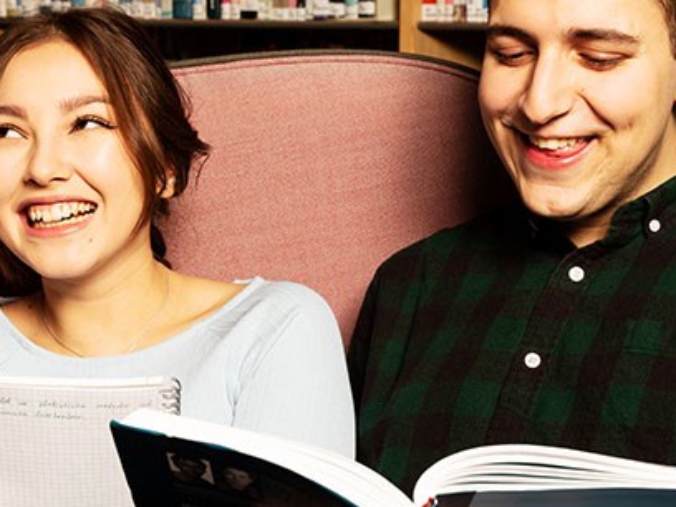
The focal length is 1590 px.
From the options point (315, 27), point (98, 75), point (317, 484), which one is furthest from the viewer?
point (315, 27)

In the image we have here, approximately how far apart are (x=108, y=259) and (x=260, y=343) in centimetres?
16

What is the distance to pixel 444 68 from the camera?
174 cm

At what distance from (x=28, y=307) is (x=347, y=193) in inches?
14.7

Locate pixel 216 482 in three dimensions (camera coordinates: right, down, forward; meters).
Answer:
(-0.08, 0.15, 1.04)

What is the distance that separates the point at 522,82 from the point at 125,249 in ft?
1.25

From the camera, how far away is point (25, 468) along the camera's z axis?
3.88 feet

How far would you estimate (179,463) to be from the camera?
1.04 metres

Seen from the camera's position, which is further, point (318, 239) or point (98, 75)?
point (318, 239)

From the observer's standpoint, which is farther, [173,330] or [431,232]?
[431,232]

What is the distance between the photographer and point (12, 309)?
151cm

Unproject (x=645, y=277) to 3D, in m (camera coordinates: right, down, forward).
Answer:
(0.26, 0.02, 1.38)

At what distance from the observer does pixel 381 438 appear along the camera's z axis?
4.85 feet

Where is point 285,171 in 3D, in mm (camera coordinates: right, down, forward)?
(-55, -86, 1667)

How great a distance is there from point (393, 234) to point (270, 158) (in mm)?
159

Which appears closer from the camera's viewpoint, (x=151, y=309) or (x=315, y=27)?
(x=151, y=309)

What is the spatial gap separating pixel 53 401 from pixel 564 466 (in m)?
0.37

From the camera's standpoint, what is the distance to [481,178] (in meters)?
1.73

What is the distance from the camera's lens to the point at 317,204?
1.68 meters

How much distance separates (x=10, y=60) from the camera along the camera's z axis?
140cm

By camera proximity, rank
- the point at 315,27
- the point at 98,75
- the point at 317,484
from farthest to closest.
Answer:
the point at 315,27
the point at 98,75
the point at 317,484

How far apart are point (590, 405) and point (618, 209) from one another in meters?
0.17

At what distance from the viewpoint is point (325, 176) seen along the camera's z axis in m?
1.68
